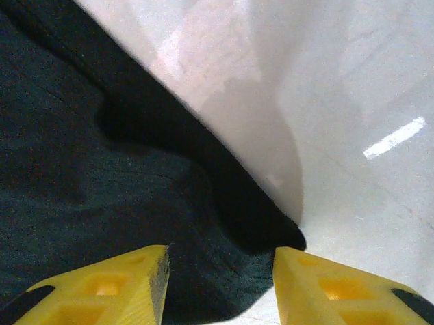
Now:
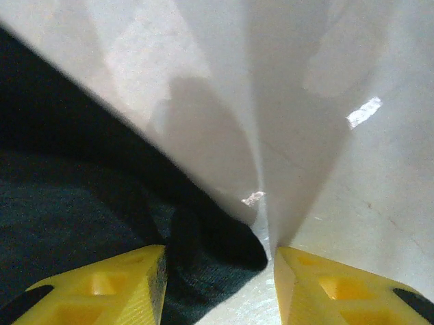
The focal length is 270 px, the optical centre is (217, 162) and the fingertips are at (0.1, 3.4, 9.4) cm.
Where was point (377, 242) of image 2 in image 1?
[417, 246]
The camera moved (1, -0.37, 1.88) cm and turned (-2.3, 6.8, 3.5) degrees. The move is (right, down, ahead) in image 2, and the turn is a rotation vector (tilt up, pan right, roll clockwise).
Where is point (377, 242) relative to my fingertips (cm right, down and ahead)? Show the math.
Match in image 1: (417, 246)
Lens distortion: small
With the camera's turn undone = (417, 246) rotated by (2.3, -6.8, -3.5) degrees = (373, 218)
Disparity in y = 218 - 242 = -24 px
Pixels from centre = 218 - 162 = 56 px
Depth = (focal length · move down - pixels from centre · move ahead) / disparity = (270 · (-0.37) - 56 · 1.88) / (-24) = (-99.9 - 105.28) / (-24) = -205.18 / (-24) = 8.5 cm
Right of the camera = (x - centre x) · depth / focal length = (377 - 217) · 8.5 / 270 = 5.0 cm
Down from the camera = (y - centre y) · depth / focal length = (242 - 162) · 8.5 / 270 = 2.5 cm
Offset = (right, down, depth) - fingertips = (5.0, 2.5, 8.5) - (0.1, 3.4, 9.4) = (4.9, -0.9, -0.9) cm
If I closed now, would that point be between the fingertips? maybe
